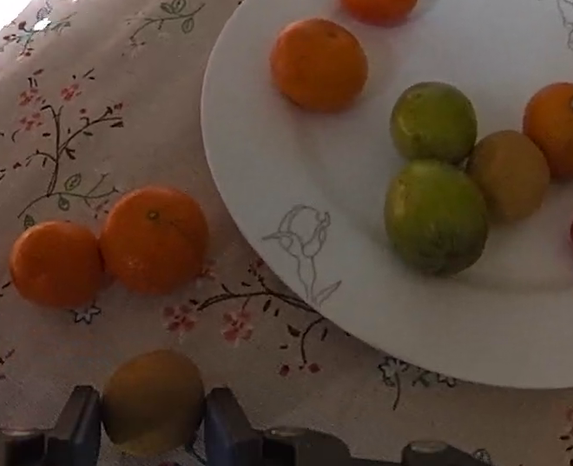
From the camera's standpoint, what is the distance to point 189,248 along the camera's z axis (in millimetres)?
184

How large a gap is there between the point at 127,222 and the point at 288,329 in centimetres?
5.6

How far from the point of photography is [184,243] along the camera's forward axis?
0.599 feet

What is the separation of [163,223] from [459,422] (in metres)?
0.100

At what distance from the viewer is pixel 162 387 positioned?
0.136 metres

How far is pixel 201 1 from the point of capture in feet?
0.880

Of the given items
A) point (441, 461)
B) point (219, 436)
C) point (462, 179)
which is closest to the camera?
point (441, 461)

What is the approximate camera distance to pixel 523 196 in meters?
0.177

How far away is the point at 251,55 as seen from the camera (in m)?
0.227

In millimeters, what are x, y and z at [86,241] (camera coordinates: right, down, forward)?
(-59, 2, 184)

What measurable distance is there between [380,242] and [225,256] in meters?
0.048

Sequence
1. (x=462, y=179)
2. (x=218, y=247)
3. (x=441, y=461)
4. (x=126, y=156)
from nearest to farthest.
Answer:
(x=441, y=461) < (x=462, y=179) < (x=218, y=247) < (x=126, y=156)

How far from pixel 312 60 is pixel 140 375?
4.64 inches

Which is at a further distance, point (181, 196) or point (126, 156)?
point (126, 156)

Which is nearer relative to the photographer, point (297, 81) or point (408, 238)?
point (408, 238)

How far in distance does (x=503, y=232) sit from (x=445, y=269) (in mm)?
29

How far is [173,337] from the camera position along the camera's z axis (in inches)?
7.35

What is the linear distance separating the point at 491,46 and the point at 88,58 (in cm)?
16.4

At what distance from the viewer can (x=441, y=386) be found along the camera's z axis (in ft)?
0.568

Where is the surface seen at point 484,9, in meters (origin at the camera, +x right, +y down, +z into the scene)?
(0.083, -0.088, 0.243)

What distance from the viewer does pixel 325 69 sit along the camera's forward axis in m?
0.206

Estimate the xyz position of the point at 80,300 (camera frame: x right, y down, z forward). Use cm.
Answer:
(-6.0, 2.0, 18.3)

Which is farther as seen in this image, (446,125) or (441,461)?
(446,125)
